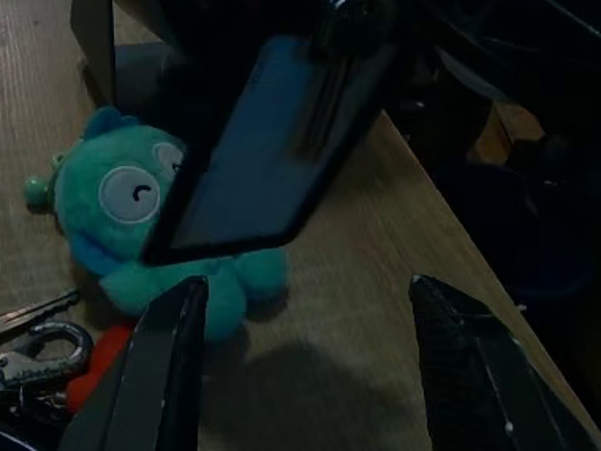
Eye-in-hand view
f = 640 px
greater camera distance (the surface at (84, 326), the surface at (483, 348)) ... surface at (84, 326)
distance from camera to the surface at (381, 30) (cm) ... 16.7
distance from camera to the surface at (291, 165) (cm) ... 20.6
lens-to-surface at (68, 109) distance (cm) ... 33.5
